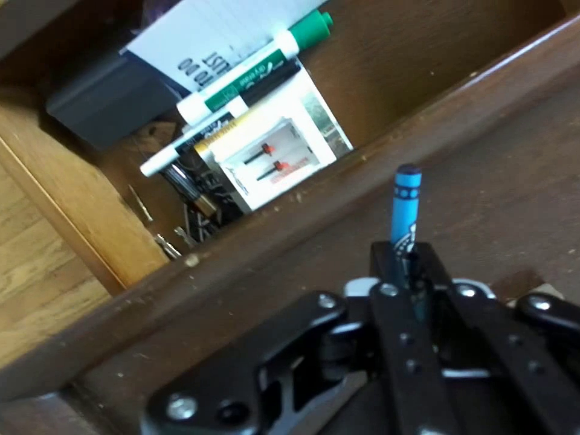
From the camera, how far is the spot at (394, 369), in mm?

Estimated at 86 mm.

the spot at (160, 385) vs the spot at (277, 365), which is further away

The farther one is the spot at (160, 385).

Pick the nearer of the spot at (293, 61) and the spot at (128, 319).

the spot at (128, 319)

Of the spot at (34, 409) and the spot at (312, 92), is the latter farther from the camera?

yes

